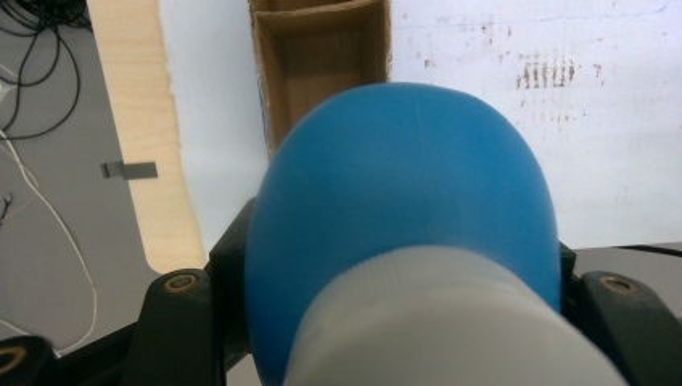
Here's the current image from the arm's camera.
Operator: i need the depth for point column 65, row 158
a. 1092 mm
b. 2302 mm
c. 1585 mm
Robot: a
Operator: i need the depth for point column 586, row 37
a. 193 mm
b. 406 mm
c. 92 mm
Robot: b
Operator: i need the depth for the blue bottle at column 402, row 209
a. 156 mm
b. 77 mm
c. 38 mm
d. 19 mm
Robot: b
